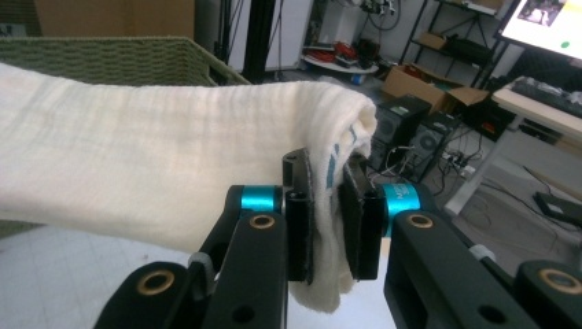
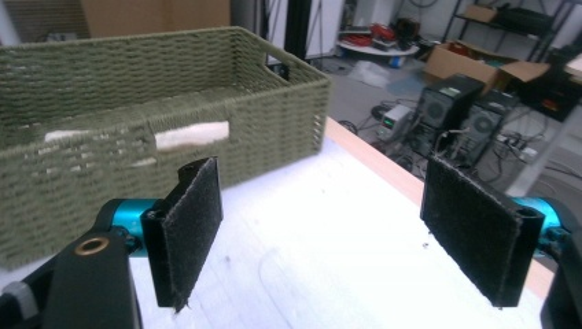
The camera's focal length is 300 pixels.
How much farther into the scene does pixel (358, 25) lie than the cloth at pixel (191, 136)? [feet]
8.0ft.
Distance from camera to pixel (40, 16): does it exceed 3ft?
Yes.
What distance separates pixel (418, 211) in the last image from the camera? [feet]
1.3ft.
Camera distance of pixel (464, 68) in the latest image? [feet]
7.3ft.
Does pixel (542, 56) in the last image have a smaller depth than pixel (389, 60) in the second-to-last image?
Yes.
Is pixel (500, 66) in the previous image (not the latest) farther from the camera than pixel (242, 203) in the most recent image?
Yes.
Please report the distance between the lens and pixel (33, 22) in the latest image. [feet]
6.7ft.
